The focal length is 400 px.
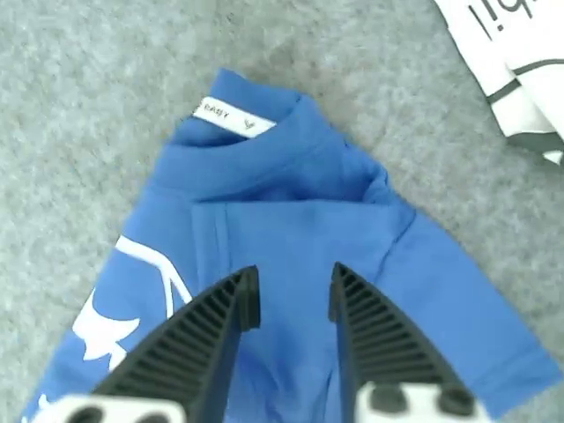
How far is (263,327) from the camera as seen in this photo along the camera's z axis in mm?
187

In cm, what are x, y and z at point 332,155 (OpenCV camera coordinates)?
(2.5, -2.7, 19.0)

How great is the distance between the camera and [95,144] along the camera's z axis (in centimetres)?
20.9

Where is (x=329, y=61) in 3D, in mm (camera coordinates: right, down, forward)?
(25, -76, 202)

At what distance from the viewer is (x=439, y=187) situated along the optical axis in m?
0.198

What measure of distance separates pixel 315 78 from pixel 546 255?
143 millimetres

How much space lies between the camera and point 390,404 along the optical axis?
0.072m

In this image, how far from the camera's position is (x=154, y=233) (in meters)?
0.191

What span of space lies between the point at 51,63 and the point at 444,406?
23.5 centimetres

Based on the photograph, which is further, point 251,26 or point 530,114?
point 251,26

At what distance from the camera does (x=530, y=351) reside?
0.187 m

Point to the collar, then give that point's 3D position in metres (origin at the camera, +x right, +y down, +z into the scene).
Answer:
(263, 145), at (-0.008, -0.031, 0.185)

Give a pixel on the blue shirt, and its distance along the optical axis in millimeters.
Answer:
(291,202), 183 millimeters

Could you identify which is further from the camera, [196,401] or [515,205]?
[515,205]

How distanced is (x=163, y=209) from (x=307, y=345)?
94mm

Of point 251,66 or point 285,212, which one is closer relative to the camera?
point 285,212

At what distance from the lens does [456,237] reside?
0.650 ft

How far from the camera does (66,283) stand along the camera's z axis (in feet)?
0.689

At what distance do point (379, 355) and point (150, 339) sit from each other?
5.4cm
